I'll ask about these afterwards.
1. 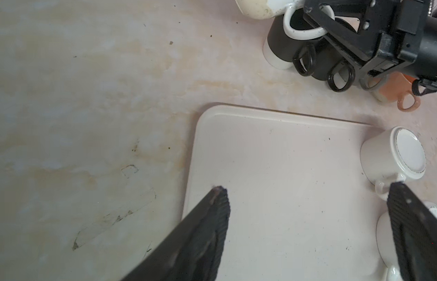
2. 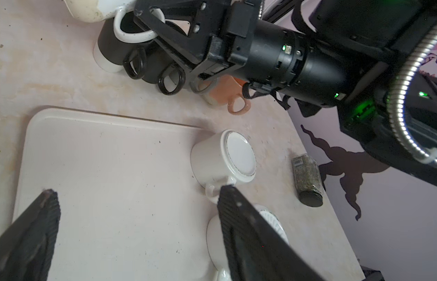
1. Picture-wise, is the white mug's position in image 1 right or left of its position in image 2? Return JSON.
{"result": "right"}
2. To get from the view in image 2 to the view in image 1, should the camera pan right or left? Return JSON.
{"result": "left"}
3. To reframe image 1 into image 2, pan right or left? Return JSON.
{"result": "right"}
